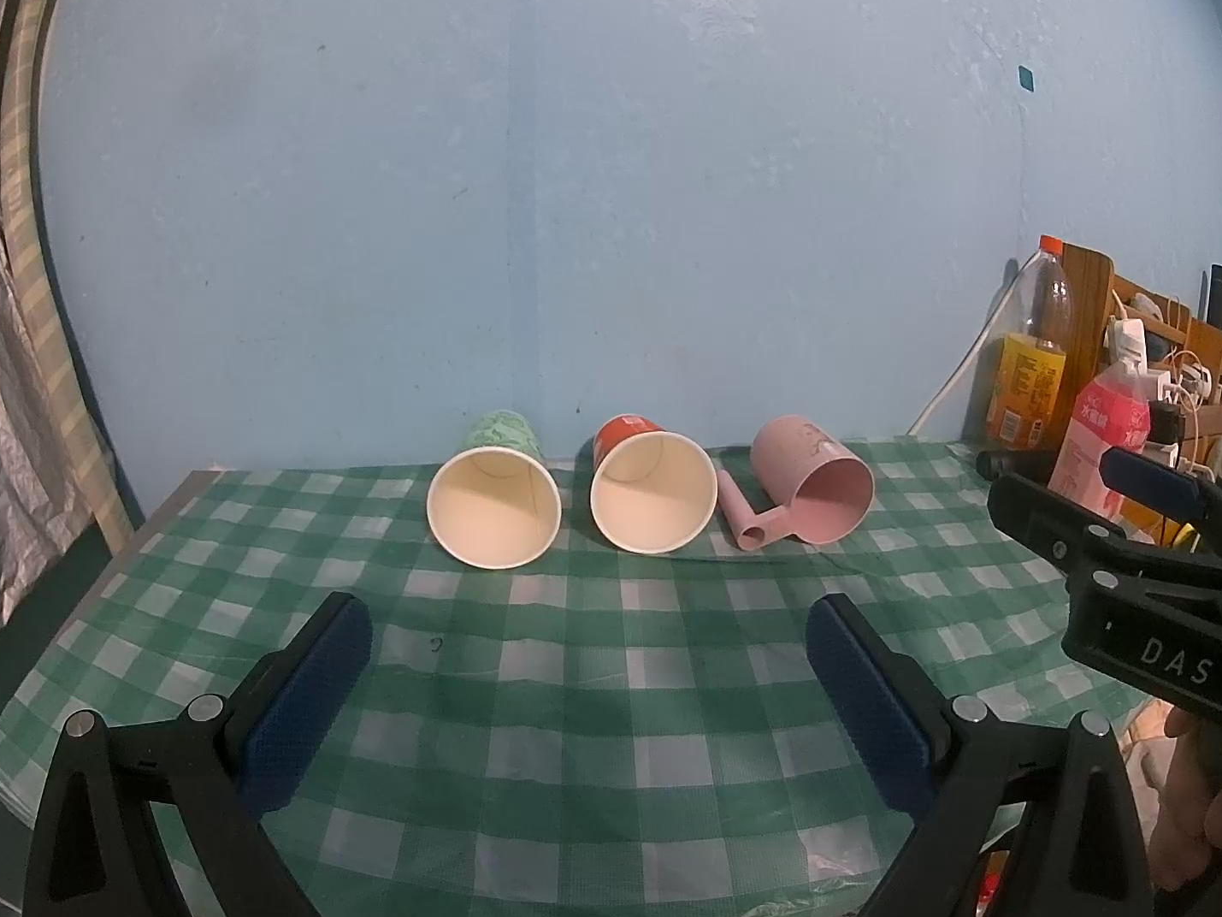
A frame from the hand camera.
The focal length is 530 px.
how wide would u say the orange paper cup at (653, 493) is
In metres, please.
0.087 m

The mug at (824, 500) and the green checked cloth: which one is nearer to the camera?
the green checked cloth

Roughly how far is the green paper cup at (492, 500) from the green checked cloth at (591, 759) in the actual scene, in metres?
0.206 m

